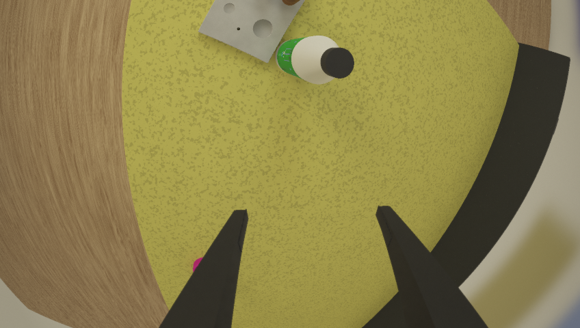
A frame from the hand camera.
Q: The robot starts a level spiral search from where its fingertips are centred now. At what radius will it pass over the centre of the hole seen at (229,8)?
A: 160 millimetres
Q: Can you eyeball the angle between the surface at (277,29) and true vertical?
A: 90 deg
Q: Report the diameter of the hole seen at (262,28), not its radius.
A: 31 millimetres
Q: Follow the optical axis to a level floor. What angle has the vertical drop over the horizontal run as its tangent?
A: 58 deg
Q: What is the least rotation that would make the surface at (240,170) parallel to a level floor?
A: 0 deg
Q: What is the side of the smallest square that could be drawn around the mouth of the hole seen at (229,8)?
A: 17 millimetres
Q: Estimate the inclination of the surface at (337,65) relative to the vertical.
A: 90 deg
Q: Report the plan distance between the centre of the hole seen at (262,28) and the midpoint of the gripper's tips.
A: 120 millimetres
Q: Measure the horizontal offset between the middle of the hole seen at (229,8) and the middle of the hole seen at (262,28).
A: 62 millimetres
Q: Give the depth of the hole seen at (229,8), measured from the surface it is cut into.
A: 4 millimetres
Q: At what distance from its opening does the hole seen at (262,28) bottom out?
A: 9 millimetres
